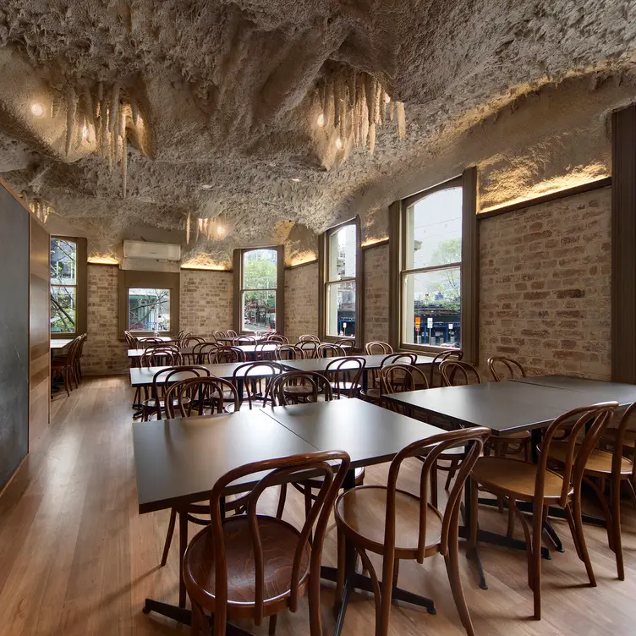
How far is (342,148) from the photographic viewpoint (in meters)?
4.55

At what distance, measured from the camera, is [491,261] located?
4324 millimetres

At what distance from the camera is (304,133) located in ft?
13.9

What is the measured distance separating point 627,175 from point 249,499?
3.86 meters

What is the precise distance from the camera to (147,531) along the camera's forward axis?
7.51 ft

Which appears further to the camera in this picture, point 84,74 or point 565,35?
point 84,74

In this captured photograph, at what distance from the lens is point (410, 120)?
13.8 feet

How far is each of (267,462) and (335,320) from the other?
6.52m

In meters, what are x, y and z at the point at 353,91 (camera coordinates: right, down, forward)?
(0.33, -2.07, 3.48)

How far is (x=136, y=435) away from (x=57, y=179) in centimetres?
561

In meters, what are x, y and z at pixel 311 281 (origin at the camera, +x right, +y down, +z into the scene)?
(-0.13, -0.78, 8.02)

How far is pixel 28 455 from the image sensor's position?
3.38m

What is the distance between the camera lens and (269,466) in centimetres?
105

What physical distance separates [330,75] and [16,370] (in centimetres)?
365

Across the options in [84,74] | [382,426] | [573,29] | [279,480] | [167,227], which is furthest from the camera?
[167,227]

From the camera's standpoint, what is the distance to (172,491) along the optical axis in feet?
3.98

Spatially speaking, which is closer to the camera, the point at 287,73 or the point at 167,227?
the point at 287,73

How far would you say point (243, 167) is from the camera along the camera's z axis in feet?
17.4

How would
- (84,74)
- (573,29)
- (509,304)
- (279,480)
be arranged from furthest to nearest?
1. (509,304)
2. (84,74)
3. (573,29)
4. (279,480)

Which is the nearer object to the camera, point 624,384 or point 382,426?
point 382,426

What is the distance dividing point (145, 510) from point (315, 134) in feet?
13.6

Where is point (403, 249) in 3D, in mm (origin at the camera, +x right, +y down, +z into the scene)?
(1287, -1021, 5691)

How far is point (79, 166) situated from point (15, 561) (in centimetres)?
499
